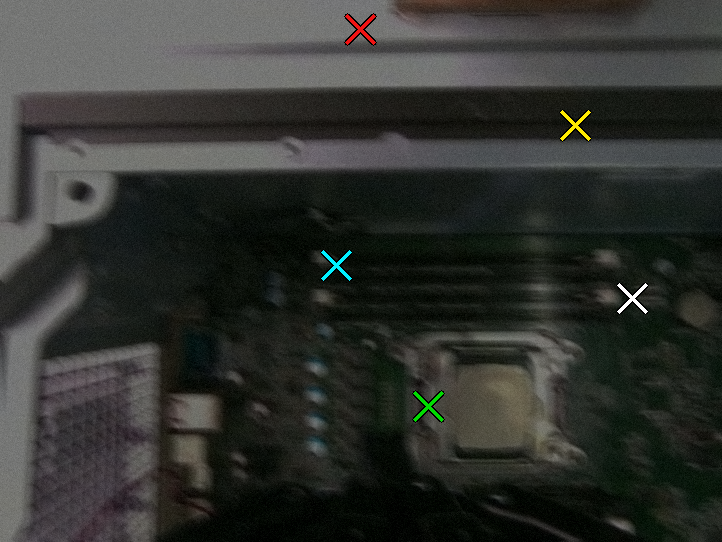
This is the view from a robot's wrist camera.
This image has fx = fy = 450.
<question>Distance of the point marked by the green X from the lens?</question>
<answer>9.3 inches.</answer>
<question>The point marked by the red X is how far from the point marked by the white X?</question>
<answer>9.0 inches.</answer>
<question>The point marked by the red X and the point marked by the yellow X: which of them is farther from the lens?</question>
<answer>The point marked by the red X.</answer>
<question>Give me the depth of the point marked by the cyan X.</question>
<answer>9.6 inches.</answer>
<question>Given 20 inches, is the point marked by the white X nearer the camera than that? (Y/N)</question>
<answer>Y.</answer>
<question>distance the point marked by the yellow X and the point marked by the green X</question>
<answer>6.8 inches.</answer>
